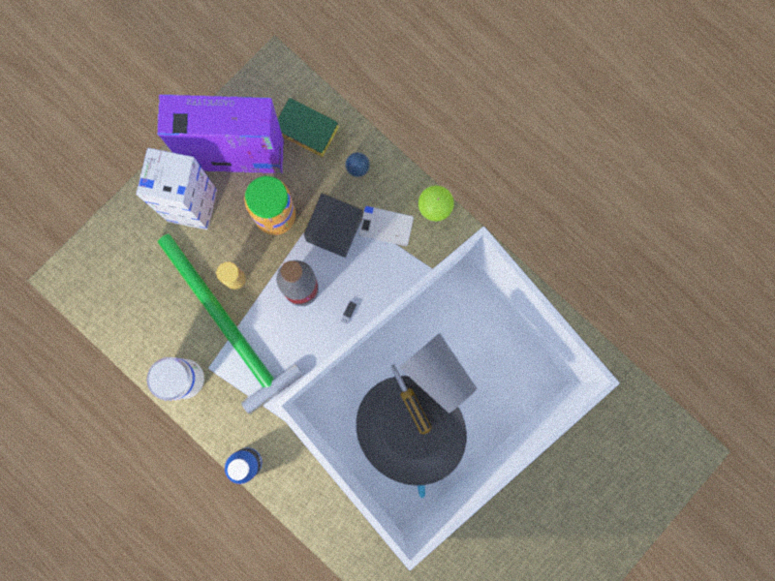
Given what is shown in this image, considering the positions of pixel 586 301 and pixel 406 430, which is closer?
pixel 406 430

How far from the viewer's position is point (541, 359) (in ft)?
4.468

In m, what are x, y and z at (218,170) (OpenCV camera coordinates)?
(-0.293, -0.208, 1.374)

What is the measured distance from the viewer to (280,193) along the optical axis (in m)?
1.233

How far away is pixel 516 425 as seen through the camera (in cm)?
134.7

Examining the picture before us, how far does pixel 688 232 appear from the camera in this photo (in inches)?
93.74

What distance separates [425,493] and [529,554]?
20.2 cm

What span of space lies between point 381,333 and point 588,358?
0.365m

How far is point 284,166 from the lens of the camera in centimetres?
138.5

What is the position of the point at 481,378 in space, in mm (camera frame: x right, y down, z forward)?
(161, 150, 1354)

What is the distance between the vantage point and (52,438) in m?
2.233

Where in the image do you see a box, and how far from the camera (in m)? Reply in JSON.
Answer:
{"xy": [333, 225], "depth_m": 1.302}

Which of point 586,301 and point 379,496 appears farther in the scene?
point 586,301

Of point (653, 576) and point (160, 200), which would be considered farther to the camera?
point (653, 576)

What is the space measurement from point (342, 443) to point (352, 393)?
8.4 cm

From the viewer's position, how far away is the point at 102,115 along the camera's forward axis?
92.27 inches

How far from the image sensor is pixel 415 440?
1241 mm

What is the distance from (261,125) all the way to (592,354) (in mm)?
593
